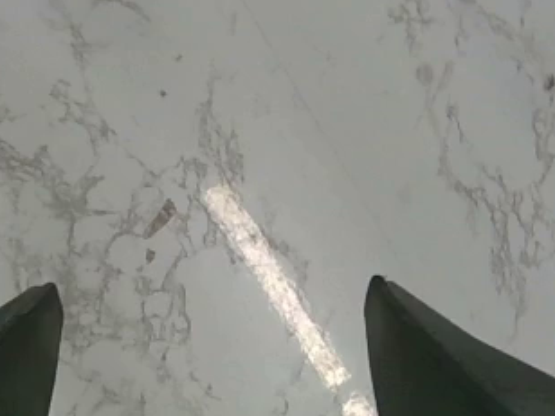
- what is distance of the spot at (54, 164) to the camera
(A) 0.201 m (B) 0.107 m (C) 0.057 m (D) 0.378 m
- D
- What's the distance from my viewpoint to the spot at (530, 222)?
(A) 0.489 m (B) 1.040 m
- A
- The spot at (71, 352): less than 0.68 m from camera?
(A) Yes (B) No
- A
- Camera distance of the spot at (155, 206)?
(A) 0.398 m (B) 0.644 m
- A
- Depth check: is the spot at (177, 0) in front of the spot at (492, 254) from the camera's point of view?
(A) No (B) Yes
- B
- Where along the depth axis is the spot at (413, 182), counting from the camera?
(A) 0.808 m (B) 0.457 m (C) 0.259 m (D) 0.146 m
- B
